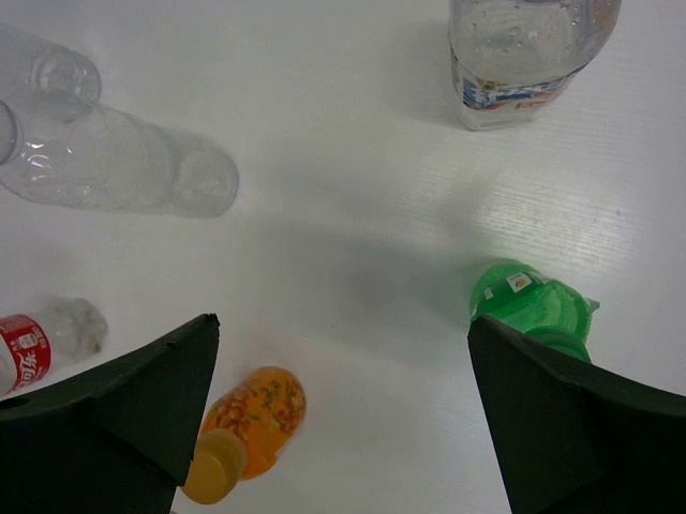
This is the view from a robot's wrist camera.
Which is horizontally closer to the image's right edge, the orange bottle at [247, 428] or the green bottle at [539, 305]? The green bottle
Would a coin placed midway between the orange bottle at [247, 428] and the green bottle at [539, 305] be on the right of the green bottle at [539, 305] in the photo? No
